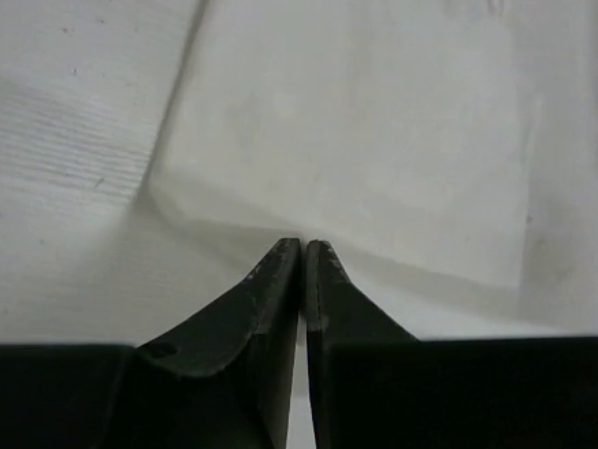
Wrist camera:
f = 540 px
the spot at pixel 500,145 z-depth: 438 mm
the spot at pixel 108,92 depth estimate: 223 mm
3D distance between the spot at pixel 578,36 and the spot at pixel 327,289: 600 mm
